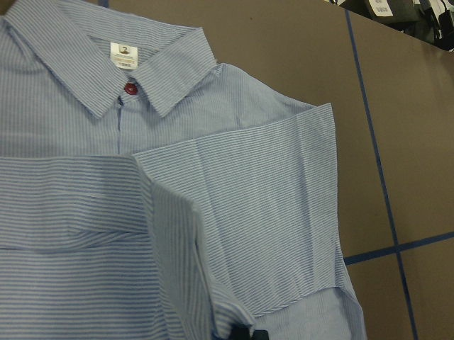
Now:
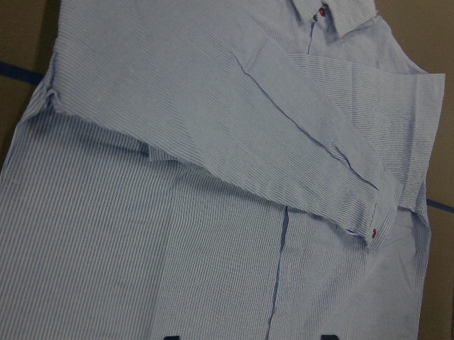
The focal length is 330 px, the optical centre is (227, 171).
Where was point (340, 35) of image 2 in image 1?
[165, 112]
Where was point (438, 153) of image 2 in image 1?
[352, 193]
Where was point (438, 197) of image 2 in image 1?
[368, 246]
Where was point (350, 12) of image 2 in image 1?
[174, 74]
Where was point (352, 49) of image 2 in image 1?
[193, 120]
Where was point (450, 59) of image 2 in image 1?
[340, 73]
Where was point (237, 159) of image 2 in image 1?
out of view
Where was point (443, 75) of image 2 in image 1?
[329, 105]
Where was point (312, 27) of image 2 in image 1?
[119, 115]
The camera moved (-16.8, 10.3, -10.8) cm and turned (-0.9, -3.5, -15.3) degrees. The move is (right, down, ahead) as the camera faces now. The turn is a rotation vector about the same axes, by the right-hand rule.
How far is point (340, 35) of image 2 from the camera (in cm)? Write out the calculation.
Same point in image 1: (165, 112)
Lens distortion: small
Corrected for the turn = (165, 112) rotated by (0.9, 3.5, 15.3) degrees = (204, 96)
Disparity in x = 204 − 340 = -136 px
Pixels from centre = 204 − 227 = -23 px
Depth = (focal length × move right − pixels from centre × move ahead) ÷ disparity = (330 × (-16.8) − (-23) × (-10.8)) ÷ (-136) = (-5544 − 248.4) ÷ (-136) = -5792.4 ÷ (-136) = 42.6 cm
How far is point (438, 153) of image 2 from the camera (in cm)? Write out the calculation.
Same point in image 1: (352, 193)
Lens distortion: small
Corrected for the turn = (352, 193) rotated by (0.9, 3.5, 15.3) degrees = (365, 224)
Disparity in x = 365 − 438 = -73 px
Pixels from centre = 365 − 227 = 138 px
Depth = (focal length × move right − pixels from centre × move ahead) ÷ disparity = (330 × (-16.8) − 138 × (-10.8)) ÷ (-73) = (-5544 − (-1490.4)) ÷ (-73) = -4053.6 ÷ (-73) = 55.5 cm
